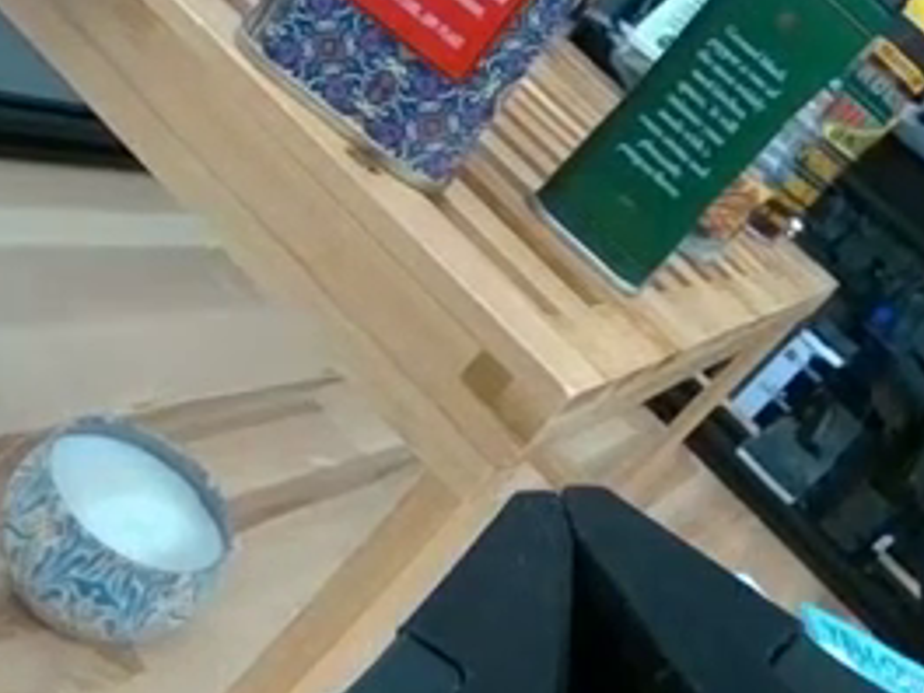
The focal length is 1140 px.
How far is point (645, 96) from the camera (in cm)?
23.1
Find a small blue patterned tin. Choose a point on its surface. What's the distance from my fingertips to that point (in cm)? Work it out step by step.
Where the fingertips would meet: pixel (538, 548), depth ≈ 11.0 cm
Small blue patterned tin: pixel (99, 596), depth ≈ 29.2 cm
Ahead = object depth − fingertip depth = 29.2 − 11.0 = 18.2 cm
Right of the fingertips ≈ -9.6 cm
Down from the fingertips ≈ 4.5 cm
Total distance = √(ahead² + right² + down²) = √(18.2² + (-9.6)² + 4.5²) = 21.1 cm
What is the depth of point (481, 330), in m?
0.180
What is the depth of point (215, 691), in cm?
31.9
